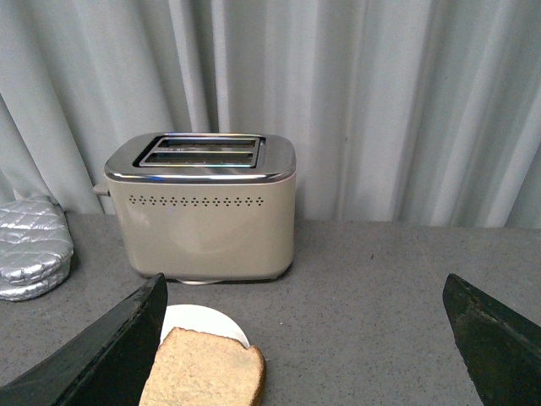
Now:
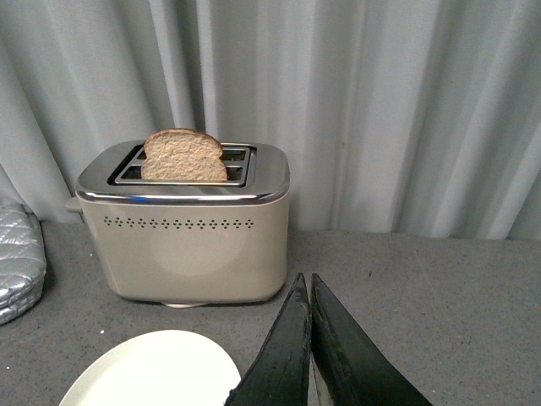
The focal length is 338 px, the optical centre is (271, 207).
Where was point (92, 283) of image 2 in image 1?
[114, 264]
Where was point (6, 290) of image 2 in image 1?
[39, 266]
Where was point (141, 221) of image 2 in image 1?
[163, 199]
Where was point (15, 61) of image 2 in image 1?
[49, 64]
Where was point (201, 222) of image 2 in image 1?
[216, 199]
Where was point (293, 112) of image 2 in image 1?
[299, 107]
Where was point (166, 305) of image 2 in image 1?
[182, 282]
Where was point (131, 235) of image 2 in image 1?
[153, 213]
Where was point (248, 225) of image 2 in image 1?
[259, 202]
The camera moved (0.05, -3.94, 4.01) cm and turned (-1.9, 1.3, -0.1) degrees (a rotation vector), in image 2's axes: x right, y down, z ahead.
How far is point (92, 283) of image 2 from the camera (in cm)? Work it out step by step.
In image 1: (114, 264)
Lens distortion: small
Corrected for the turn = (114, 264) rotated by (1.9, -1.3, 0.1) degrees = (105, 253)
Parallax in y = 253 - 283 = -30 px
Pixels from centre = 253 - 207 = 46 px
Depth = (focal length · move down - pixels from centre · move ahead) / parallax = (338 · (-3.94) - 46 · 4.01) / (-30) = (-1331.72 - 184.46) / (-30) = -1516.18 / (-30) = 50.5 cm
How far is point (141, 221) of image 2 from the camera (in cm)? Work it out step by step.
In image 1: (163, 199)
Lens distortion: small
Corrected for the turn = (163, 199) rotated by (1.9, -1.3, 0.1) degrees = (154, 187)
Parallax in y = 187 - 221 = -34 px
Pixels from centre = 187 - 207 = -20 px
Depth = (focal length · move down - pixels from centre · move ahead) / parallax = (338 · (-3.94) - (-20) · 4.01) / (-34) = (-1331.72 - (-80.2)) / (-34) = -1251.52 / (-34) = 36.8 cm
